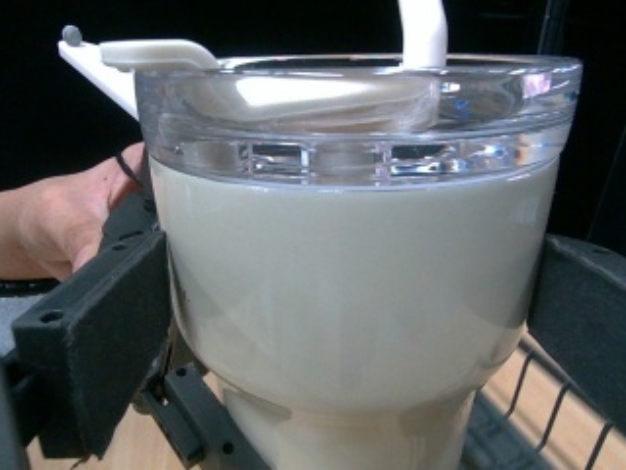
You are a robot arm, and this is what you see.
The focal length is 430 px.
the spot at pixel [497, 47] distance to camera - 1332 mm.
camera range to the spot at pixel [210, 433] - 122 mm.
estimated depth of the spot at pixel [77, 365] - 61 mm.
the spot at pixel [83, 388] z distance from camera - 62 mm.
depth to the spot at pixel [550, 398] - 362 mm.
further back: the spot at pixel [8, 24] or the spot at pixel [10, 310] - The spot at pixel [10, 310].
3D dist the spot at pixel [550, 398] to the spot at pixel [497, 47] - 1267 mm.
